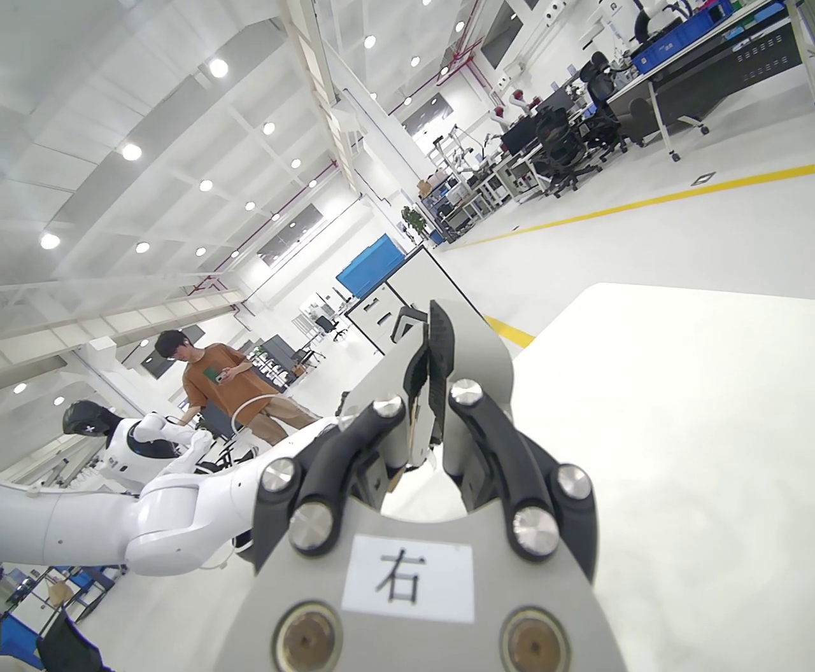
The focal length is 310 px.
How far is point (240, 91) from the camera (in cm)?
359.5
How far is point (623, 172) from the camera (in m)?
3.110
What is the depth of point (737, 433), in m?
0.241
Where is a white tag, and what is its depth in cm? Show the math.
Pixel: (395, 577)
Opposite edges: (347, 572), (474, 585)
Size in the image = sqrt((474 - 347)^2 + (585 - 572)^2) = 128 px
Real size ≈ 2.4 cm
Distance = focal length * real size / size in the image = 310 * 2.4 / 128 = 5.8 cm
